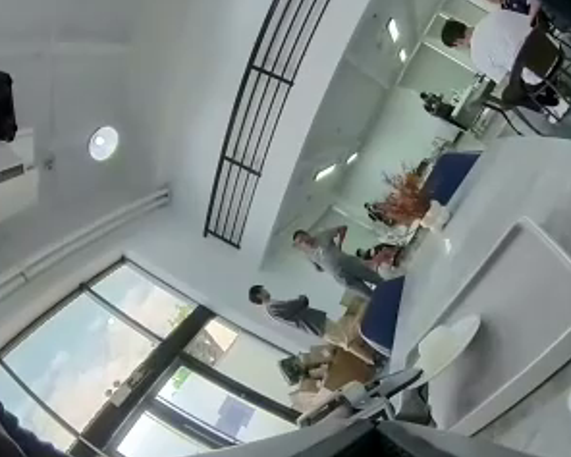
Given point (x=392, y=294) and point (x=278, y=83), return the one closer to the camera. point (x=392, y=294)
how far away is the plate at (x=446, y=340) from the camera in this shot around 1.2 feet
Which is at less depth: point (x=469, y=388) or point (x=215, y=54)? point (x=469, y=388)
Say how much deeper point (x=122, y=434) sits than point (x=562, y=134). around 4.1 feet
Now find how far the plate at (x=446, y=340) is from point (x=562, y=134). around 7.3 feet
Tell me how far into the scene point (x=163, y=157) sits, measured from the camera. around 17.0 feet
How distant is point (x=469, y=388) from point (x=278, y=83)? around 14.5 feet
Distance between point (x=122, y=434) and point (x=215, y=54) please around 16.1 feet
